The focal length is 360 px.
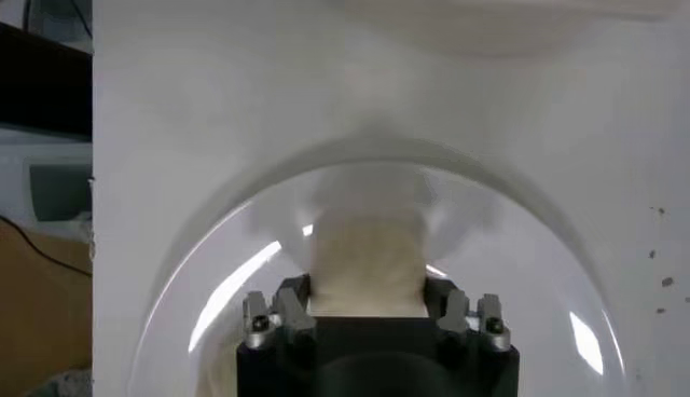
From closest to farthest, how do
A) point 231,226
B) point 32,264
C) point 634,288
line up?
1. point 231,226
2. point 634,288
3. point 32,264

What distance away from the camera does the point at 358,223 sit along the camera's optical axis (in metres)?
0.232

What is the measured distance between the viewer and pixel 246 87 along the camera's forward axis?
249 mm

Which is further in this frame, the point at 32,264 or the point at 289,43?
the point at 32,264

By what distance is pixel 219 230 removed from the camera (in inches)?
8.80

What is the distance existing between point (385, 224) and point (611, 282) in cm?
16.5

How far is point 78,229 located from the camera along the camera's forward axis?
76.8 cm

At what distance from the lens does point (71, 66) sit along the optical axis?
0.648 metres

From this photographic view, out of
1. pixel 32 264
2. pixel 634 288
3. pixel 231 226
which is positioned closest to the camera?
pixel 231 226

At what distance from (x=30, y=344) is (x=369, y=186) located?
1219 mm

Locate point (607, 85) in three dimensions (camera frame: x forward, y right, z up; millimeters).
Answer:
(249, 182, 82)

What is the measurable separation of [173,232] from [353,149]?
0.451 feet

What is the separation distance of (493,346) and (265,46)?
230 millimetres

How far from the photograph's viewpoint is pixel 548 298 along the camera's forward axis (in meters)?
0.237

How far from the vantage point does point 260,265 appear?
0.234 metres

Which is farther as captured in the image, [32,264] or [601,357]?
[32,264]

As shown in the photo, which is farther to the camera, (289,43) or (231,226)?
(289,43)

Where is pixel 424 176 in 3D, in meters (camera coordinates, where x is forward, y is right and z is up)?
(0.227, 0.048, 0.017)

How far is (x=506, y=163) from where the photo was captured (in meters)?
0.247

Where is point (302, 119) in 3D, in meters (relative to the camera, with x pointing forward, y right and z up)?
(0.248, -0.032, 0.058)

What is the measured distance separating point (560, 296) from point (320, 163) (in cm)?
18.3

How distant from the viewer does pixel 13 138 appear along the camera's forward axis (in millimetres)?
737

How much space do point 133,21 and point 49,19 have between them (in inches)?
33.42
